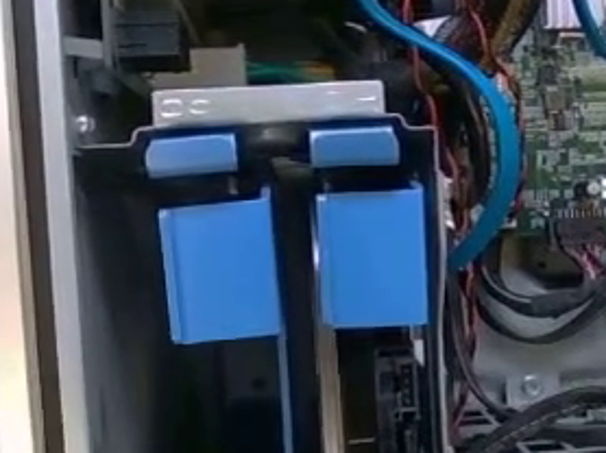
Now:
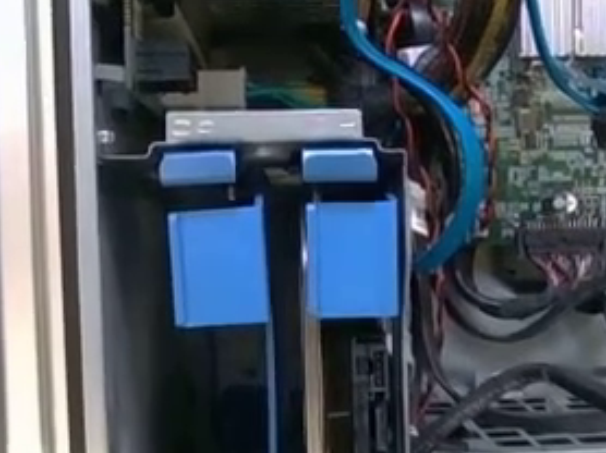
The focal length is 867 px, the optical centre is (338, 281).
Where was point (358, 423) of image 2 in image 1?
[385, 448]
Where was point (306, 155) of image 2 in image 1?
[315, 136]
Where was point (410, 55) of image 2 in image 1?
[428, 27]
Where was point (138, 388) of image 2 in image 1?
[133, 413]
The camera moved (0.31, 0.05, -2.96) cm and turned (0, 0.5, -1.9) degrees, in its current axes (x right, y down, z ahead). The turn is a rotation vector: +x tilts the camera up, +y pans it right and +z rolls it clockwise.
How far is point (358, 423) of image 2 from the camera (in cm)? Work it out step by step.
In image 1: (385, 448)
Lens distortion: small
Without the rotation = (385, 448) rotated by (0, -0.5, 1.9) degrees = (372, 449)
Parallax in y = 449 − 423 = 26 px
Pixels from centre = 449 − 281 = 168 px
Depth = (focal length × move down − pixels from centre × move ahead) ÷ parallax = (867 × 0.05 − 168 × (-2.96)) ÷ 26 = (43.35 − (-497.28)) ÷ 26 = 540.63 ÷ 26 = 20.8 cm
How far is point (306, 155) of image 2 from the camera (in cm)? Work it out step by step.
In image 1: (315, 136)
Lens distortion: small
Without the rotation = (315, 136) rotated by (0, -0.5, 1.9) degrees = (312, 135)
Parallax in y = 135 − 155 = -20 px
Pixels from centre = 135 − 281 = -146 px
Depth = (focal length × move down − pixels from centre × move ahead) ÷ parallax = (867 × 0.05 − (-146) × (-2.96)) ÷ (-20) = (43.35 − 432.16) ÷ (-20) = -388.81 ÷ (-20) = 19.4 cm
